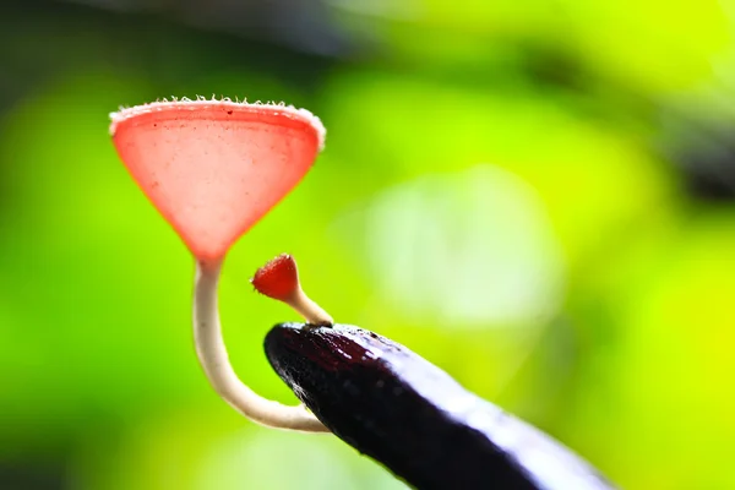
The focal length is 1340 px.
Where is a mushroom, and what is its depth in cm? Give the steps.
Location: (218, 203)
Edges: (201, 98), (252, 419)
Apparent span = √((252 - 201)² + (419 - 98)²) = 325 px
True span ≈ 3.6 cm
Depth = focal length · true span / apparent span = 1340 · 3.6 / 325 = 14.8 cm
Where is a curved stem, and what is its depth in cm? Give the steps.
Location: (226, 370)
Edges: (196, 262), (278, 428)
Apparent span = √((278 - 196)² + (428 - 262)²) = 185 px
True span ≈ 2.1 cm
Depth = focal length · true span / apparent span = 1340 · 2.1 / 185 = 15.2 cm
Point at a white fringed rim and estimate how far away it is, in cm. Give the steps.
Location: (218, 103)
Edges: (110, 113), (324, 125)
Apparent span = √((324 - 110)² + (125 - 113)²) = 214 px
True span ≈ 2.3 cm
Depth = focal length · true span / apparent span = 1340 · 2.3 / 214 = 14.4 cm
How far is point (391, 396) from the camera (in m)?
0.133
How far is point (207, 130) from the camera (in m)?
0.145
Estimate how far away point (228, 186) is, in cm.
15.1
